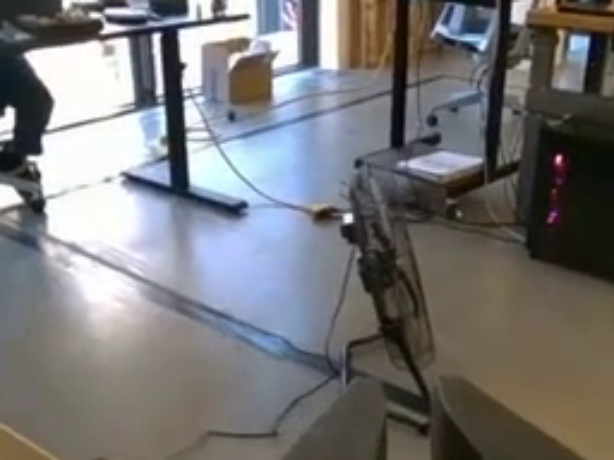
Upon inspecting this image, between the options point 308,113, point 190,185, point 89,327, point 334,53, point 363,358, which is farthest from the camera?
point 334,53

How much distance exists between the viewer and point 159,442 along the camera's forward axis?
185.5cm

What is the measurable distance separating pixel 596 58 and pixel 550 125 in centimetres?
76.5

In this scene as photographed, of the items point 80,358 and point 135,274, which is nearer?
point 80,358

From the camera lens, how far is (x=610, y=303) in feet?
8.202

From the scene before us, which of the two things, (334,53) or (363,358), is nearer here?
(363,358)

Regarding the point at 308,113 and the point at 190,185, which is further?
the point at 308,113

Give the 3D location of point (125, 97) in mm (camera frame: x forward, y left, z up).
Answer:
(4379, 994, 730)

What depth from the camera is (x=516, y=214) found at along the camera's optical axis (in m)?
3.125

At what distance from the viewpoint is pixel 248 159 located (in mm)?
3837

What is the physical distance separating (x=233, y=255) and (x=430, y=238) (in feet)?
2.512

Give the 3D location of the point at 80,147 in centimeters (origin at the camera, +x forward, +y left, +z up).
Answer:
(391.8, 111.6, 40.5)

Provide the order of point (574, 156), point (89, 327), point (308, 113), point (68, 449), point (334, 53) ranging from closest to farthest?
point (68, 449) < point (89, 327) < point (574, 156) < point (308, 113) < point (334, 53)

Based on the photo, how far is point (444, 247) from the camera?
9.561 feet

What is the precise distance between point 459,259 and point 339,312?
618 millimetres

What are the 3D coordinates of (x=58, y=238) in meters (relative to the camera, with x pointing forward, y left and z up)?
(3.023, 0.948, -0.036)

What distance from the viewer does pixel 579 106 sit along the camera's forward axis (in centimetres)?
274.5

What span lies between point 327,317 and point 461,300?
18.15 inches

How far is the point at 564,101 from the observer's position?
2794mm

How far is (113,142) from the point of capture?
4.001m

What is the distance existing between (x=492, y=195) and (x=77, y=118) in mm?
2213

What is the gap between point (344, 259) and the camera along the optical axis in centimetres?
279.8

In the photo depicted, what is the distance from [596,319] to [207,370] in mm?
1218
